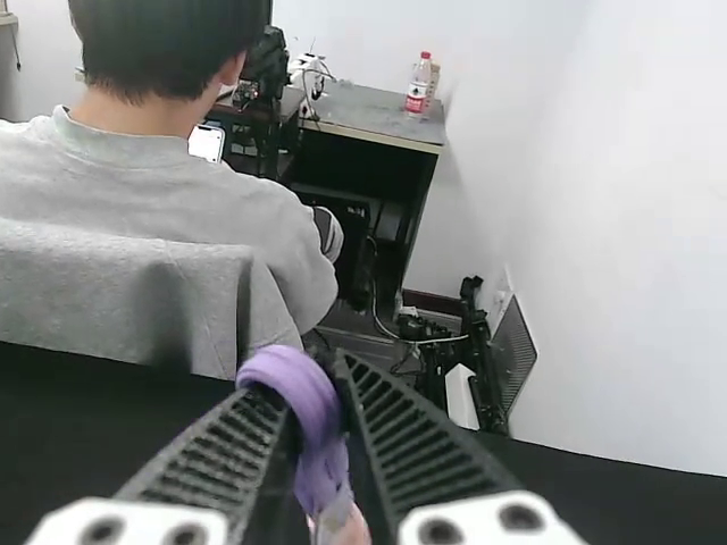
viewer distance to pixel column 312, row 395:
11.5 centimetres
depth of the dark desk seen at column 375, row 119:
165.7 centimetres
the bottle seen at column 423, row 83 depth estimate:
168.7 centimetres
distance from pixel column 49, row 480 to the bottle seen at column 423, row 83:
155.1 centimetres
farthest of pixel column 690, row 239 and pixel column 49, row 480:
Pixel column 690, row 239
